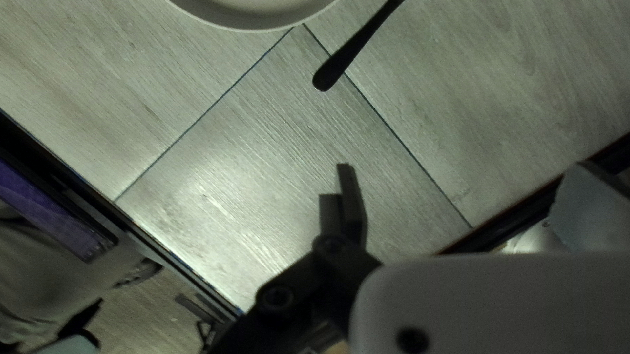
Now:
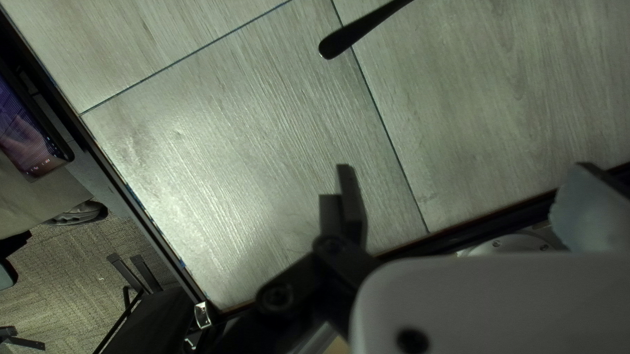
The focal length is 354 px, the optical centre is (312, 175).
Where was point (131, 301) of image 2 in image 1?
[206, 334]
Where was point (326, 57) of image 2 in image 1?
[322, 89]
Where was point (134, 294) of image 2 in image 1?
[207, 327]
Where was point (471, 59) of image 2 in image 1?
[469, 50]
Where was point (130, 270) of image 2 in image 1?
[197, 306]
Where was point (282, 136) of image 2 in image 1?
[300, 173]
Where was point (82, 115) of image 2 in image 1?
[115, 202]
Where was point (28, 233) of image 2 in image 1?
[99, 300]
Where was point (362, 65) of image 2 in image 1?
[360, 86]
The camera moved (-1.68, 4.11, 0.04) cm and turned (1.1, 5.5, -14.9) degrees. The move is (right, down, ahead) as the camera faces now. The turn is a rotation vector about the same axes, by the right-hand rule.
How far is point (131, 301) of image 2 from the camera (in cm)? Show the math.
Same point in image 1: (206, 334)
Lens distortion: small
Without the rotation = (206, 334) rotated by (-1.1, -5.5, 14.9) degrees = (126, 310)
Parallax in y = 310 - 301 = 9 px, too small to triangulate
Estimated depth ≈ 163.6 cm
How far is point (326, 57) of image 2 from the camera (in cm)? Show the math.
Same point in image 1: (322, 89)
Lens distortion: small
Without the rotation = (322, 89) rotated by (-1.1, -5.5, 14.9) degrees = (309, 97)
Parallax in y = 97 - 57 = 40 px
Pixels from centre = 97 - 175 = -78 px
Depth = (focal length · move down - pixels from centre · move ahead) / parallax = (354 · 4.11 - (-78) · 0.04) / 40 = (1454.94 - (-3.12)) / 40 = 1458.06 / 40 = 36.5 cm
